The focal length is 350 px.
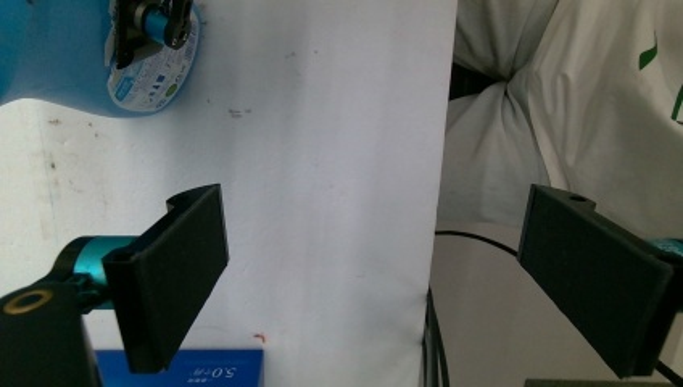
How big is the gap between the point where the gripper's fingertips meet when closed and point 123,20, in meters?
0.13

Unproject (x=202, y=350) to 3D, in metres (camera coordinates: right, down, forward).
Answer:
(-0.119, 0.134, 0.296)

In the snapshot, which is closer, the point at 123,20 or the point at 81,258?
the point at 81,258

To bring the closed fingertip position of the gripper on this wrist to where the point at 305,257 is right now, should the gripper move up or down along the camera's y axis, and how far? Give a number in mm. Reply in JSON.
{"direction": "down", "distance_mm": 45}

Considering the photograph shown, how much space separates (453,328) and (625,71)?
3.019ft

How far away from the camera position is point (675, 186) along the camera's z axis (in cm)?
32.4

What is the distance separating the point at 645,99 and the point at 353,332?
13.54 inches

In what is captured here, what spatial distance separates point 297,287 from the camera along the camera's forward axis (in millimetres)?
293

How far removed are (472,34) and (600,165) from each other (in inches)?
8.05

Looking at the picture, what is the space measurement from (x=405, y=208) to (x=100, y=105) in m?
0.21

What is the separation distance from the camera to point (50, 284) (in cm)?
6.4

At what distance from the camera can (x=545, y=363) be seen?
1141mm

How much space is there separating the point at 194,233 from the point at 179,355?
0.858ft

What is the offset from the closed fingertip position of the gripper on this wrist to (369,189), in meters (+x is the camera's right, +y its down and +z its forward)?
(0.013, -0.011, 0.167)

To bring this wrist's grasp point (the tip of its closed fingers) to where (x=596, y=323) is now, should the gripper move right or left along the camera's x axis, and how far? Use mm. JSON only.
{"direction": "right", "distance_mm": 47}

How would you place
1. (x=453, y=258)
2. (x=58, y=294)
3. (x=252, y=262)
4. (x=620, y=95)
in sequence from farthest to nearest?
(x=453, y=258) > (x=620, y=95) > (x=252, y=262) > (x=58, y=294)

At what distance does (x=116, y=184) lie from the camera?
260 mm

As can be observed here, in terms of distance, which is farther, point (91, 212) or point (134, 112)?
point (91, 212)

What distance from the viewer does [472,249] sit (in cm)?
102.9

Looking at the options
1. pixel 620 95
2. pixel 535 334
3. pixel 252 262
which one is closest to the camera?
pixel 252 262

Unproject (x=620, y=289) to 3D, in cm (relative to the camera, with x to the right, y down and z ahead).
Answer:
(5.6, 1.9, 7.0)

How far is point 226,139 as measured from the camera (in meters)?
0.26

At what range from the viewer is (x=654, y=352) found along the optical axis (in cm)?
6.7

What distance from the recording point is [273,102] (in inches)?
10.19

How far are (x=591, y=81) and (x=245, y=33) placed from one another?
343 millimetres

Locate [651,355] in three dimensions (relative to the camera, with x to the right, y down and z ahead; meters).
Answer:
(0.060, 0.031, 0.067)

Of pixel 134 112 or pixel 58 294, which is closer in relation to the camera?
pixel 58 294
